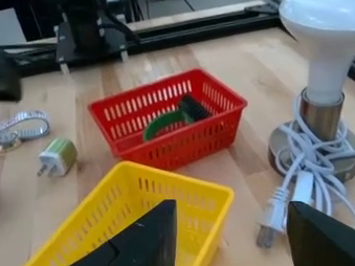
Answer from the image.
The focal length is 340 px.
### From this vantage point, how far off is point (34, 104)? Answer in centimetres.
54.6

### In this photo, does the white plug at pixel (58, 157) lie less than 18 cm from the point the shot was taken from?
No.

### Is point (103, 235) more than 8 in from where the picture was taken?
Yes.

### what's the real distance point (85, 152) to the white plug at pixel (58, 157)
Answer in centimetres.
4.9

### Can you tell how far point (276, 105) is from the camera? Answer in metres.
0.464

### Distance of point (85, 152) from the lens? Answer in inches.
16.9

